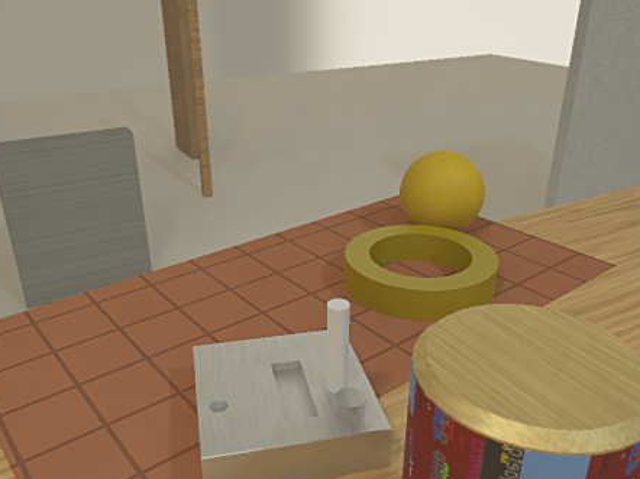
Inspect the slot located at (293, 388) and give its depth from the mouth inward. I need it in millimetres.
5 millimetres
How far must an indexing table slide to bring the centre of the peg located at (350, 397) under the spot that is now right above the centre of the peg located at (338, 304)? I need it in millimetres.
21 millimetres
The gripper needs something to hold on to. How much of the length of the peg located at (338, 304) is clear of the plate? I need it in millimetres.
49 millimetres
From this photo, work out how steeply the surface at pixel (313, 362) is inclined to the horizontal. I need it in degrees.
0°
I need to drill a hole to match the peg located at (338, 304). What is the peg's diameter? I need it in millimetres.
11 millimetres
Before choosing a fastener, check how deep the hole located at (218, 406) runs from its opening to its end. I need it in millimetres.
4 millimetres
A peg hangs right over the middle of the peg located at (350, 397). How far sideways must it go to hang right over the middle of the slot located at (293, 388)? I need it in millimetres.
34 millimetres
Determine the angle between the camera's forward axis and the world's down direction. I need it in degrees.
66°
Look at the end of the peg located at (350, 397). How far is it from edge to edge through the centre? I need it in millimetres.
15 millimetres
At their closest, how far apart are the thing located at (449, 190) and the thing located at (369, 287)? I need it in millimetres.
12 millimetres
